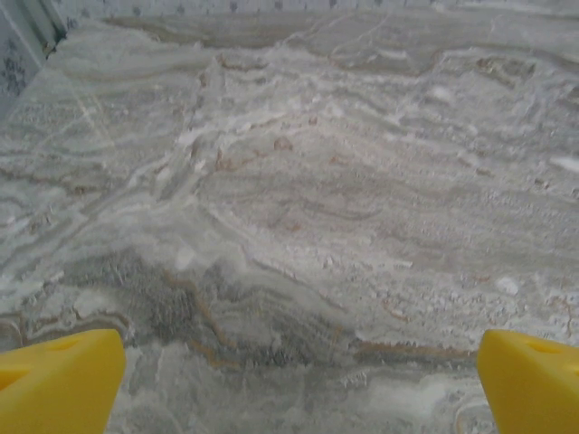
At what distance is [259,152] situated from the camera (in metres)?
0.256

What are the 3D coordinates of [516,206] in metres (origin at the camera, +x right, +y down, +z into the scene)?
(0.137, -0.007, 0.217)

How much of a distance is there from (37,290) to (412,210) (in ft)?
0.731

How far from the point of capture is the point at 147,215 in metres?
0.226

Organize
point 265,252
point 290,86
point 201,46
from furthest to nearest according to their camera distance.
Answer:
point 201,46
point 290,86
point 265,252

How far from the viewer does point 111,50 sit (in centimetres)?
35.8

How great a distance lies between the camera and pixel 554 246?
7.84 inches

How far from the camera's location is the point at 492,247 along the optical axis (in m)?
0.201

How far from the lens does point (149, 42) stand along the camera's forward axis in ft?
1.198

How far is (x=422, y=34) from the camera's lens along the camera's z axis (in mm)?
348

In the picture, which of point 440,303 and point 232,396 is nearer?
point 232,396

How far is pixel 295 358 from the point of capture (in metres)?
0.169

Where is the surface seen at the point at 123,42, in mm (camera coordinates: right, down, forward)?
(-178, -182, 366)

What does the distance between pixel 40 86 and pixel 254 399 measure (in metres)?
0.339

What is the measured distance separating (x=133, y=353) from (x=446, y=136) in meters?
0.244

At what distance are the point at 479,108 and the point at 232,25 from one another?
0.263 m

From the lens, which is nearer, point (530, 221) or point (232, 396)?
point (232, 396)

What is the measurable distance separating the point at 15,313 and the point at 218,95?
0.210 m

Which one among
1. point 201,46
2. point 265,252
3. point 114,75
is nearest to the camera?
point 265,252

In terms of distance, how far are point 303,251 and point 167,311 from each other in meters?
0.080

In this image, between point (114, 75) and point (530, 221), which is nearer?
point (530, 221)

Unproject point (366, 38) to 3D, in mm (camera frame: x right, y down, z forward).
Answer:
(72, -177, 349)

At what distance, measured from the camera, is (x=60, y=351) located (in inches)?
3.01
